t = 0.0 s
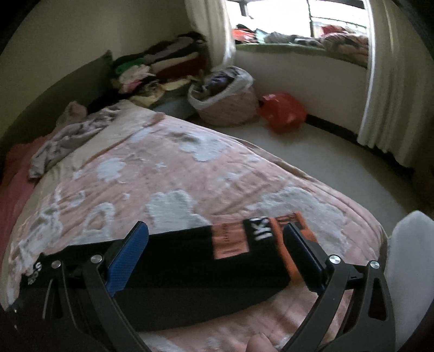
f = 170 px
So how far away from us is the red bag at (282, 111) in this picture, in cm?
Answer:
107.3
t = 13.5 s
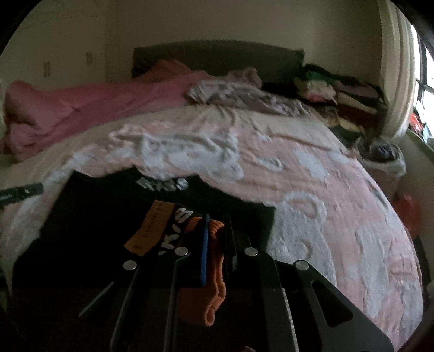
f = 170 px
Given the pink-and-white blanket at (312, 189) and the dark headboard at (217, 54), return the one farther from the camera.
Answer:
dark headboard
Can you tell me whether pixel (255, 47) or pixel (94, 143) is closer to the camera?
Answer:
pixel (94, 143)
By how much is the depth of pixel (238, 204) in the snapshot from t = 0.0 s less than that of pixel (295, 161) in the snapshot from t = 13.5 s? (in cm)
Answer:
16.4
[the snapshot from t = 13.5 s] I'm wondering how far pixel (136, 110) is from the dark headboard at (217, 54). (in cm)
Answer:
135.9
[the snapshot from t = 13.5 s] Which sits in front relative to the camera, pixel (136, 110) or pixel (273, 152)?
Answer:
pixel (273, 152)
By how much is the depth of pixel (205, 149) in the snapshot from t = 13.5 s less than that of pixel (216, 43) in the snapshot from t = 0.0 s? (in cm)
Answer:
77.3
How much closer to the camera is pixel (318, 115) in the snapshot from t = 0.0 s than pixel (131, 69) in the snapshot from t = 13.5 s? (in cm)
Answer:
67.1
